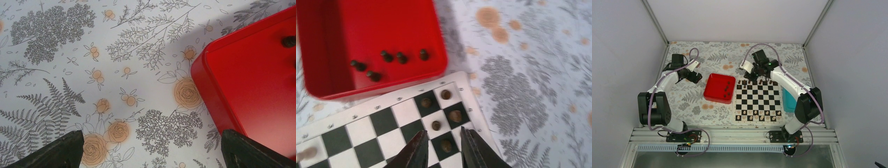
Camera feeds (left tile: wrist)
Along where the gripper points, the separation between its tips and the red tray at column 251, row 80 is 111 millimetres.
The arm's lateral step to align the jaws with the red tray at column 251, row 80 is 132 millimetres right.
